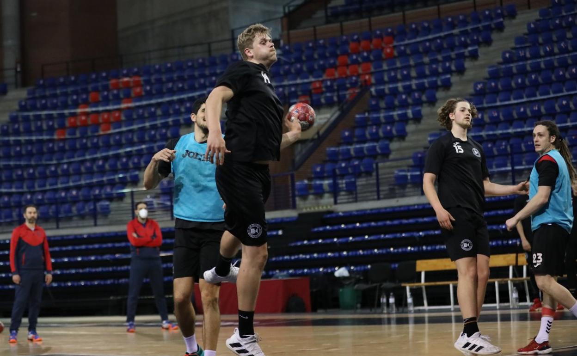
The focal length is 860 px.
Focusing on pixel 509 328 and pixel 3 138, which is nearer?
pixel 509 328

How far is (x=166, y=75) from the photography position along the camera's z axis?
30.0 metres

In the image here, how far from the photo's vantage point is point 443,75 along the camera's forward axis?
2417 cm

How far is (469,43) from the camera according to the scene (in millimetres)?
24766

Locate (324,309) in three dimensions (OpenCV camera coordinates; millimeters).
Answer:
(733, 2664, 17438)

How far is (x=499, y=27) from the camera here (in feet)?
81.9

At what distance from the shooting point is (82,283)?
70.8ft

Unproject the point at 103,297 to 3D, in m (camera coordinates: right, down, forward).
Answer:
(-4.47, 2.89, 20.84)

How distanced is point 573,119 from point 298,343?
12.7 meters

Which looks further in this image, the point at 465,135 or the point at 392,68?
the point at 392,68

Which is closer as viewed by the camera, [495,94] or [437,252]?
[437,252]

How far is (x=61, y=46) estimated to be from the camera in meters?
33.2

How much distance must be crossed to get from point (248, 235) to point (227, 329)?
6.92 m

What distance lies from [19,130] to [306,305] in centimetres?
1694

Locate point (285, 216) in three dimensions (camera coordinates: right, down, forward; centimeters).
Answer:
(-8, 94, 2095)

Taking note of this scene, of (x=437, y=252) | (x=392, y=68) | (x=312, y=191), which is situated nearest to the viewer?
(x=437, y=252)

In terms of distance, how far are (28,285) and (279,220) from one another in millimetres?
8732

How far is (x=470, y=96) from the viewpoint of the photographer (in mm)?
22828

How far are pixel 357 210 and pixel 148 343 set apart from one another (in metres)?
10.3

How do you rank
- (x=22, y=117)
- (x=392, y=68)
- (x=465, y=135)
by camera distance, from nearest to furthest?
(x=465, y=135)
(x=392, y=68)
(x=22, y=117)

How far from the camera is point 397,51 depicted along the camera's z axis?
1011 inches

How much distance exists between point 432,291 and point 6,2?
23.4 metres

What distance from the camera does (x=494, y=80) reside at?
2275cm
